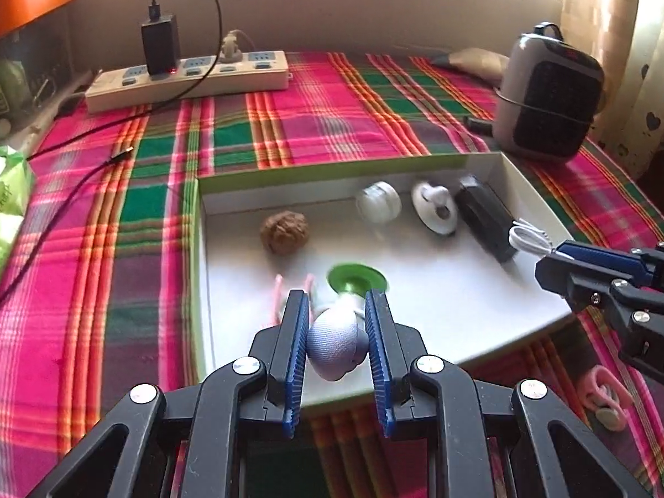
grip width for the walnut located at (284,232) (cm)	2.9
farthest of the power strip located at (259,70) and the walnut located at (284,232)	power strip
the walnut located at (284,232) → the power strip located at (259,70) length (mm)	246
